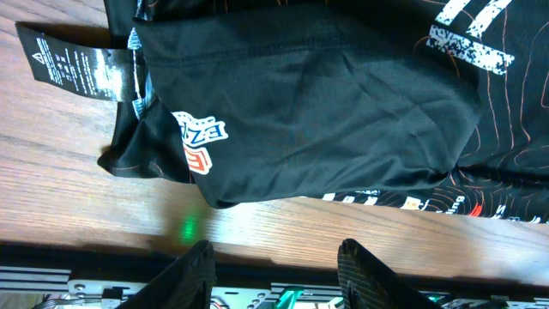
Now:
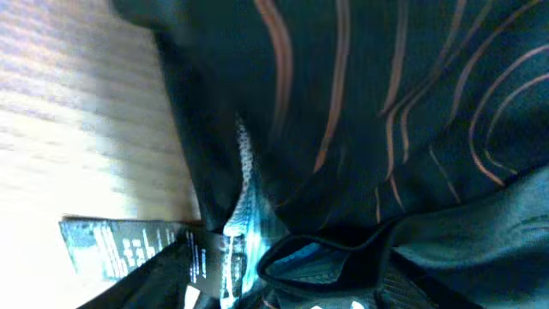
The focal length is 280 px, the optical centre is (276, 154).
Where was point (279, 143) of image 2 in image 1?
out of view
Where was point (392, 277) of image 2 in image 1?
on the gripper
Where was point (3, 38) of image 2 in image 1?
out of view
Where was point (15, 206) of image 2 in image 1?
out of view
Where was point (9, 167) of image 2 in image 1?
out of view
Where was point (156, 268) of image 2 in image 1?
on the gripper
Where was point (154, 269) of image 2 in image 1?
on the gripper
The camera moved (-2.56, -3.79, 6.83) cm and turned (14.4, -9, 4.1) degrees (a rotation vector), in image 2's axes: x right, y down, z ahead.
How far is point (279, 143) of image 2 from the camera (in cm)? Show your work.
In image 1: out of view, so can't triangulate
Estimated depth ≈ 8.6 cm
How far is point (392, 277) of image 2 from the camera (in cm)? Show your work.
In image 1: it moves with the camera, so can't triangulate
Estimated depth ≈ 7.3 cm
